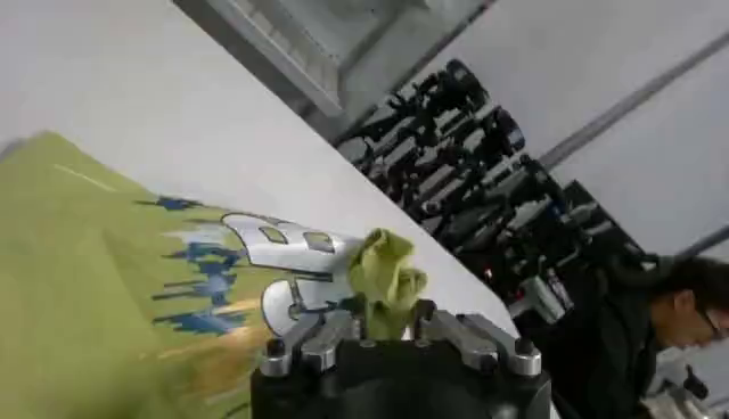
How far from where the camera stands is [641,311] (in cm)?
102.9

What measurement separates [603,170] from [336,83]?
1568 mm

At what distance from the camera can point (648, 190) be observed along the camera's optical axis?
207.6cm

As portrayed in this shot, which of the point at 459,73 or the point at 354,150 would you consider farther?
the point at 354,150

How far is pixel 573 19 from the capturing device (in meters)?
1.483

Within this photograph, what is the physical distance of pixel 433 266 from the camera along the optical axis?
0.595m

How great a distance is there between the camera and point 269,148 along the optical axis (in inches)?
15.95

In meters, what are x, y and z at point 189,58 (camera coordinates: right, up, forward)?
(-0.183, 0.162, 0.387)

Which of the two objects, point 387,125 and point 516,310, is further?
point 516,310

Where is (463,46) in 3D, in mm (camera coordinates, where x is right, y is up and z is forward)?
(385, 666, 1481)

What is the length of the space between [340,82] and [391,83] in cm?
34.2

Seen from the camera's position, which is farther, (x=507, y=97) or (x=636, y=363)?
(x=507, y=97)

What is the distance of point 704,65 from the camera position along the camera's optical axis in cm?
166.9

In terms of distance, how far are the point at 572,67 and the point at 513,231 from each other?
2.458ft

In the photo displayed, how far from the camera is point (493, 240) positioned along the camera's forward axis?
59.49 inches

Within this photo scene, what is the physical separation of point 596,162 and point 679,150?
457mm

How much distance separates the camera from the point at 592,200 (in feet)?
5.985
